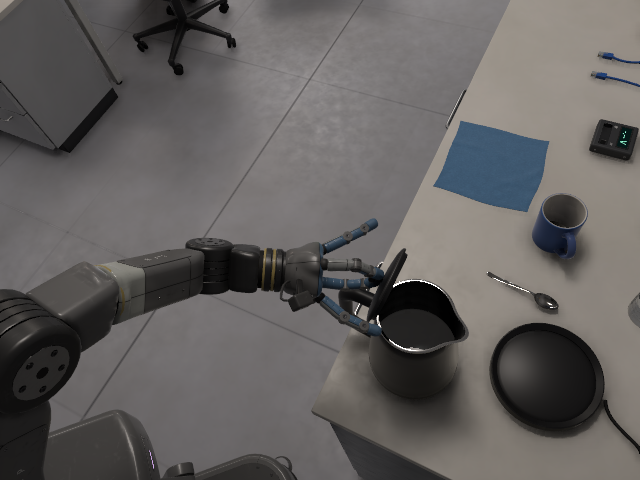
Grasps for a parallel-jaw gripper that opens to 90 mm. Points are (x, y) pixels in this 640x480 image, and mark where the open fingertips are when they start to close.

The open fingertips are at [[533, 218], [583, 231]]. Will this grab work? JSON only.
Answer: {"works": true}

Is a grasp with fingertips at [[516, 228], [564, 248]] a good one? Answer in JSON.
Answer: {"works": false, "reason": "finger_hits_object"}

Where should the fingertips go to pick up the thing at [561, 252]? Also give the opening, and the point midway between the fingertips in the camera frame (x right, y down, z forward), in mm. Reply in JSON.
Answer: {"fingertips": [[533, 217], [583, 232]], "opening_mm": 90, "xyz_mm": [442, -28, 988]}

